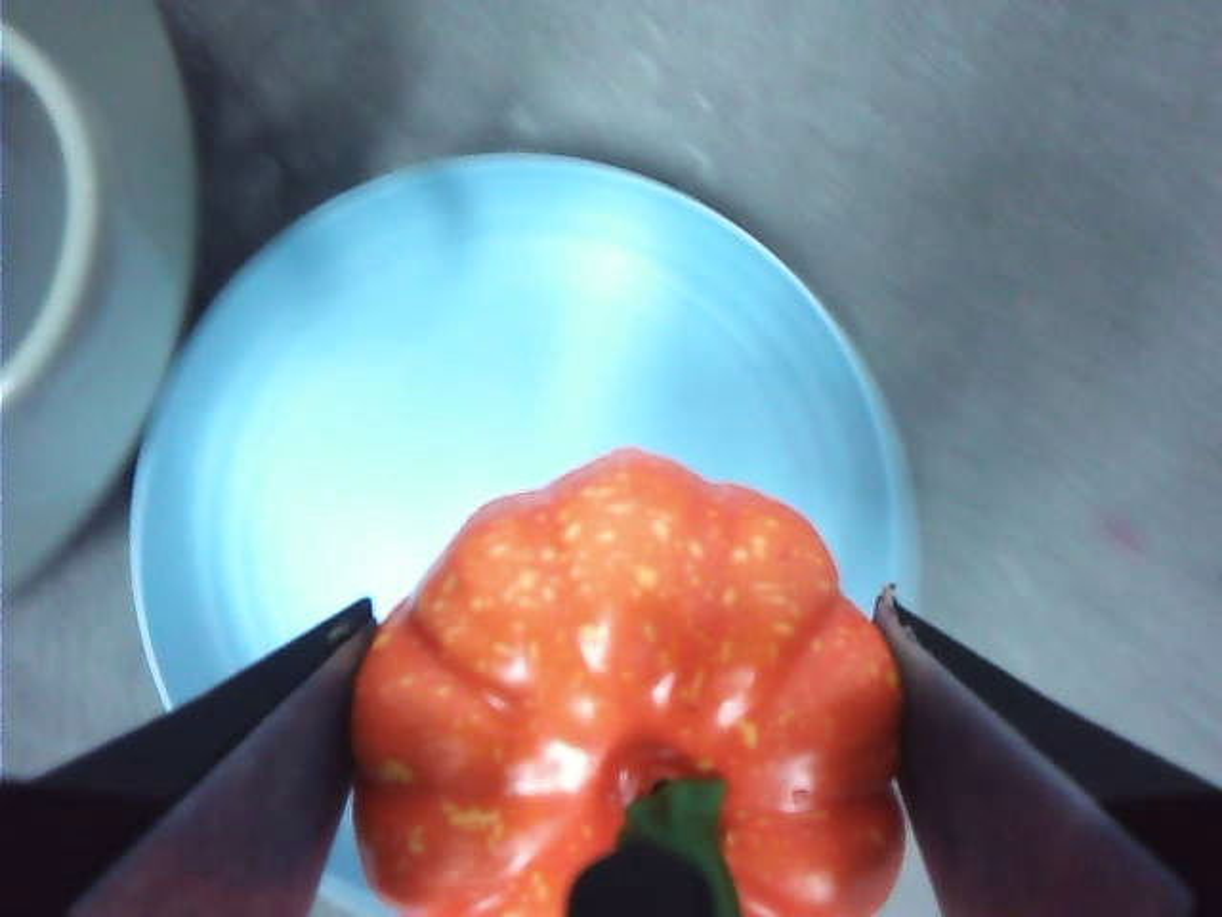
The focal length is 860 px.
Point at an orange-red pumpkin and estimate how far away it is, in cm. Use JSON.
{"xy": [627, 690], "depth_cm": 9.6}
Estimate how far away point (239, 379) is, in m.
0.237
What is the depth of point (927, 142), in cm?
25.7
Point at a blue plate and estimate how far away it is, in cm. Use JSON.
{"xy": [478, 363], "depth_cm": 25.3}
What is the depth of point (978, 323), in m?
0.258
